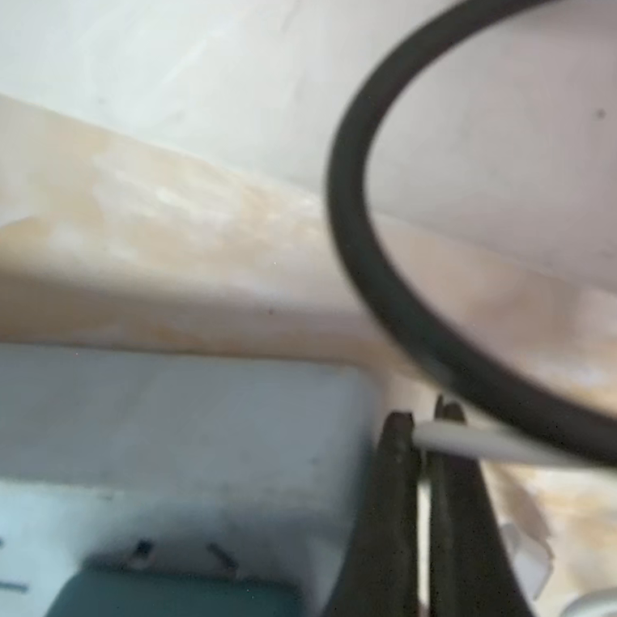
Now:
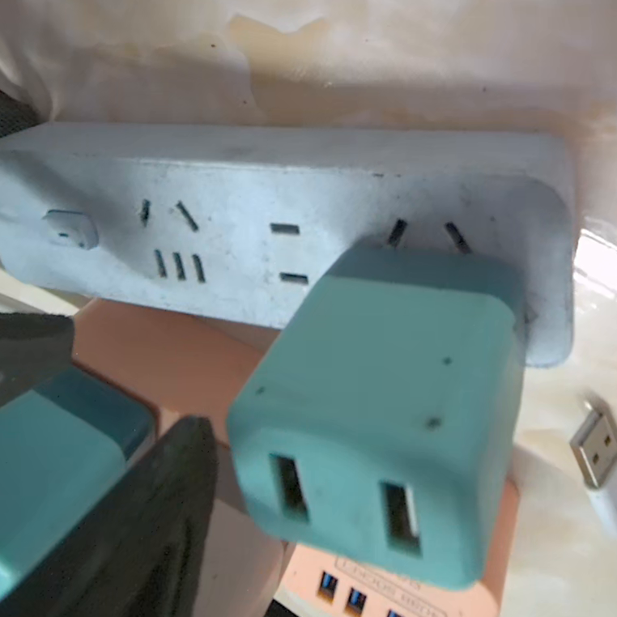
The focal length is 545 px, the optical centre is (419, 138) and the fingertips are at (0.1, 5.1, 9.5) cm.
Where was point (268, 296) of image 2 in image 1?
out of view
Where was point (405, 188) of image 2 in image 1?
[146, 512]
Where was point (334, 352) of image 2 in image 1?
out of view
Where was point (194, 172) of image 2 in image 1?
out of view
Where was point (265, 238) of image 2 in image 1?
out of view
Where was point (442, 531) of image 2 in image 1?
out of view
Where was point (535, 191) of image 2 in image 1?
[320, 523]
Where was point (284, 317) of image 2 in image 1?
out of view
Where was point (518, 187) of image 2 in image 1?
[298, 518]
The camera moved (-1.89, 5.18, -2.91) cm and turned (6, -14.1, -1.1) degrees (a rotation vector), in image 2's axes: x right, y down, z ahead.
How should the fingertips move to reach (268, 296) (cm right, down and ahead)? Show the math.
In image 1: out of view, so can't triangulate
Depth ≈ 13.9 cm
Right of the camera ≈ -3.9 cm
Down from the camera ≈ 3.8 cm
Offset = (right, down, depth) − fingertips = (-3.9, 3.8, 13.9) − (0.1, 5.1, 9.5) = (-4.0, -1.3, 4.4) cm
Between the fingers? no
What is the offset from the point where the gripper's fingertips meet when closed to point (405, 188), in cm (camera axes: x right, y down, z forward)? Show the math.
In image 1: (146, 512)
Lens distortion: small
Without the rotation = (146, 512) rotated by (-6, 14.1, 1.1) degrees = (277, 559)
Shift in y = 559 − 188 = 371 px
Pixels from centre = 559 − 138 = 421 px
Depth = (focal length × move down − pixels from centre × move ahead) ÷ shift = (545 × 5.18 − 421 × (-2.91)) ÷ 371 = (2823.1 − (-1225.11)) ÷ 371 = 4048.21 ÷ 371 = 10.9 cm
Right of the camera = (x − centre x) × depth ÷ focal length = (405 − 419) × 10.9 ÷ 545 = -0.3 cm
Down from the camera = (y − centre y) × depth ÷ focal length = (188 − 138) × 10.9 ÷ 545 = 1.0 cm
Offset = (right, down, depth) − fingertips = (-0.3, 1.0, 10.9) − (0.1, 5.1, 9.5) = (-0.4, -4.1, 1.4) cm
Between the fingers? no
